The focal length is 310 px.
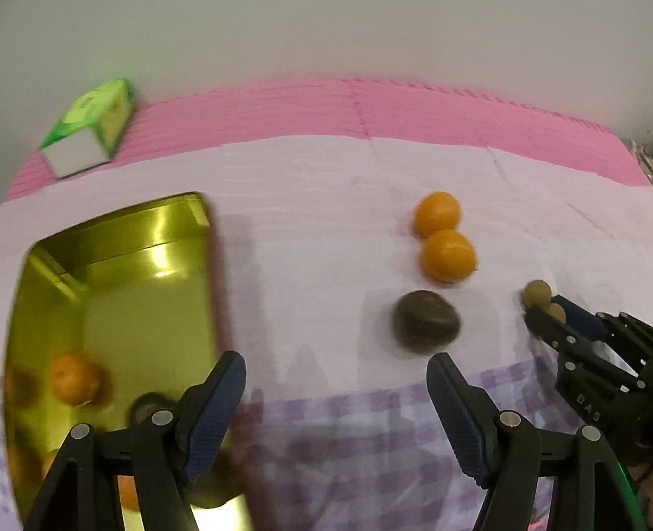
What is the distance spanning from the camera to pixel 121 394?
0.158m

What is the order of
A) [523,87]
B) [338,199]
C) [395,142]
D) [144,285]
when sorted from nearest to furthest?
[144,285] → [338,199] → [395,142] → [523,87]

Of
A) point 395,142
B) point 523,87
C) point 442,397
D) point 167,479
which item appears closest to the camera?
point 167,479

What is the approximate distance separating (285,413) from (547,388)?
18.6 cm

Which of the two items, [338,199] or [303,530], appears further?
[338,199]

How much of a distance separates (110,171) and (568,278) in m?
0.487

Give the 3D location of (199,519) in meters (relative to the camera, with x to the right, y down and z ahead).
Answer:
(-0.076, 0.148, 0.122)

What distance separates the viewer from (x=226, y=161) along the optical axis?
275mm

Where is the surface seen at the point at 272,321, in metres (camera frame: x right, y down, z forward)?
(-0.035, 0.036, 0.193)

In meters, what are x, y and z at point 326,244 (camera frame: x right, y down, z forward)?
(0.000, -0.015, 0.226)

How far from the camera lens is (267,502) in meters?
0.133

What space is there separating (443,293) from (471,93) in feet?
1.196

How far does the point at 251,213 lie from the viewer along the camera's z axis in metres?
0.240

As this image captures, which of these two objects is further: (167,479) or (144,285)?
(144,285)

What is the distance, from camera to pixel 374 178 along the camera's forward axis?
266mm

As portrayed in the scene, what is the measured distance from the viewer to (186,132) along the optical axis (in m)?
0.306

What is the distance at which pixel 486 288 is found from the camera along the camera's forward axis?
8.29 inches

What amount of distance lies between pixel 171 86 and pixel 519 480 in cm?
49.4

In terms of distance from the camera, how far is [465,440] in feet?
0.233

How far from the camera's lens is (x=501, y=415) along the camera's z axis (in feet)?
0.226

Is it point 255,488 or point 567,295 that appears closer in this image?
point 255,488

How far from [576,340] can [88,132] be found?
0.482 metres

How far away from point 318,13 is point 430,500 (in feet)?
1.577
